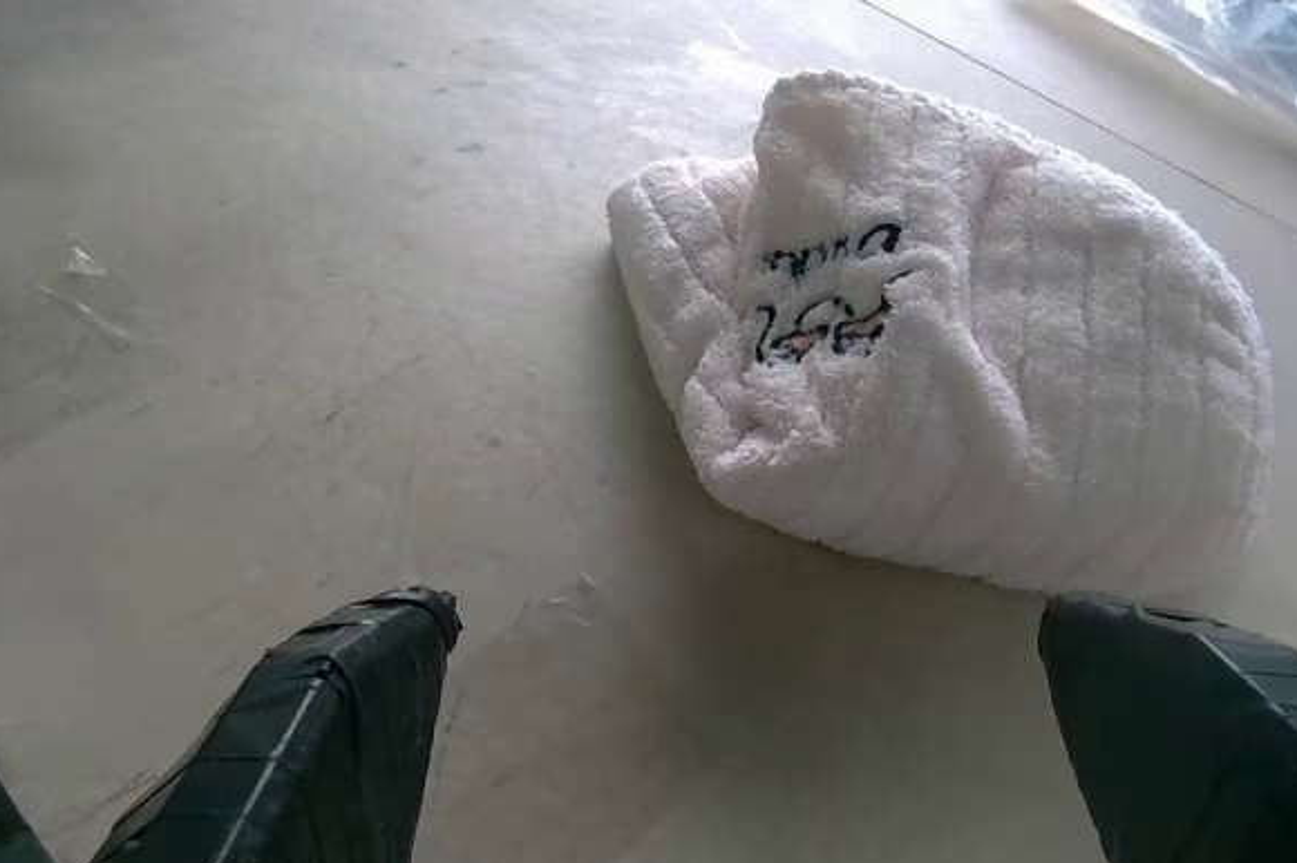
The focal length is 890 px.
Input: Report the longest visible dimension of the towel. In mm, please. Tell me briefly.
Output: The longest visible dimension of the towel is 146 mm.
